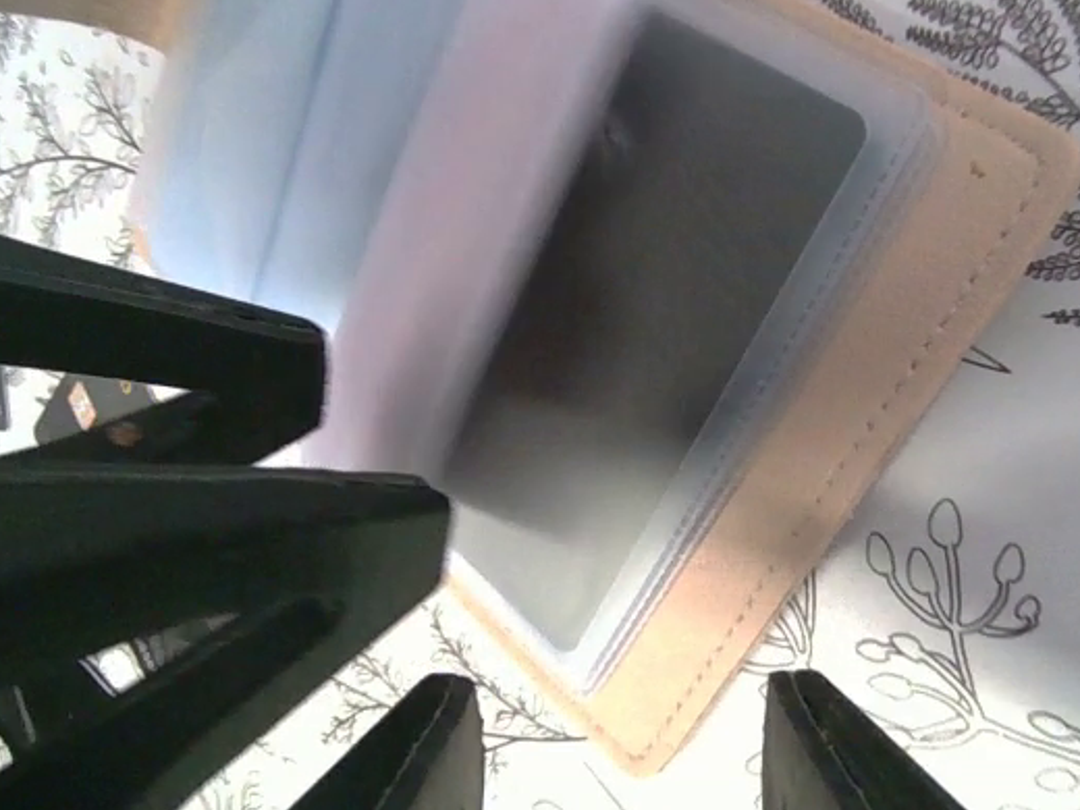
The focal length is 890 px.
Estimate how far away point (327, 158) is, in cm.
15.2
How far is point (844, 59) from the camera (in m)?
0.109
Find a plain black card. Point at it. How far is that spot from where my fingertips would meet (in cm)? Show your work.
Where the fingertips would meet: at (634, 719), depth ≈ 9.5 cm
Plain black card: at (725, 146), depth ≈ 11.6 cm
Ahead = object depth - fingertip depth = 11.6 - 9.5 = 2.1 cm
Right of the fingertips ≈ 1.2 cm
Down from the fingertips ≈ -6.7 cm
Straight-line distance = sqrt(ahead^2 + right^2 + down^2) = sqrt(2.1^2 + 1.2^2 + (-6.7)^2) = 7.1 cm
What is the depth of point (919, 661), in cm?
11.4
